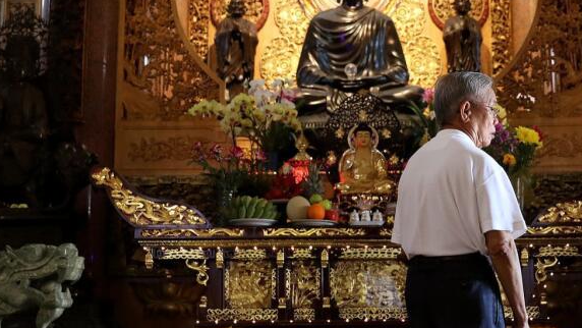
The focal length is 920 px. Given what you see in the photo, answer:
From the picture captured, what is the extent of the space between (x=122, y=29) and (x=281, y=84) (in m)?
0.98

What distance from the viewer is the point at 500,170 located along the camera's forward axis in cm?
205

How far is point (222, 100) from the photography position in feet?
18.4

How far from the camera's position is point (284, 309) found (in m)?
3.85

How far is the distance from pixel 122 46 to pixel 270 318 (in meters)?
2.32

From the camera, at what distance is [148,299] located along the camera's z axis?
4984 millimetres

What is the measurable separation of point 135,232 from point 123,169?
5.01 ft

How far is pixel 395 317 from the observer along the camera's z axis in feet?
12.4

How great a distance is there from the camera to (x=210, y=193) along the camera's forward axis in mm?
5232

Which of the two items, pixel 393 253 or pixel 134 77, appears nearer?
pixel 393 253

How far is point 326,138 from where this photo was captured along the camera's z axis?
199 inches

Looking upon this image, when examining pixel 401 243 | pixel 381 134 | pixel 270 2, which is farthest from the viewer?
pixel 270 2

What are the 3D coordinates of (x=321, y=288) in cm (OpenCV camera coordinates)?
(13, 53, 387)

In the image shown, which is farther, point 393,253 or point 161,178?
point 161,178

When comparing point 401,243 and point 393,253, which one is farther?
point 393,253

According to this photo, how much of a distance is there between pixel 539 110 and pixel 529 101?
0.10 metres

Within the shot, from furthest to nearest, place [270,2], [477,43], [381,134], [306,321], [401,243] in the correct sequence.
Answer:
1. [270,2]
2. [477,43]
3. [381,134]
4. [306,321]
5. [401,243]

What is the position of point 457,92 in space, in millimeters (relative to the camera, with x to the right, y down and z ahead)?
(393, -169, 2162)

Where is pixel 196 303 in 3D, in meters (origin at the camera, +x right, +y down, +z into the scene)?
(-0.51, 0.75, 4.95)

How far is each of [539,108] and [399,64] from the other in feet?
4.50

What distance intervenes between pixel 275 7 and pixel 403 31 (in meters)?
1.30

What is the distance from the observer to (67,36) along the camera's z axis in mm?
5213

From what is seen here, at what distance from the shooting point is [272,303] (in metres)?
3.87
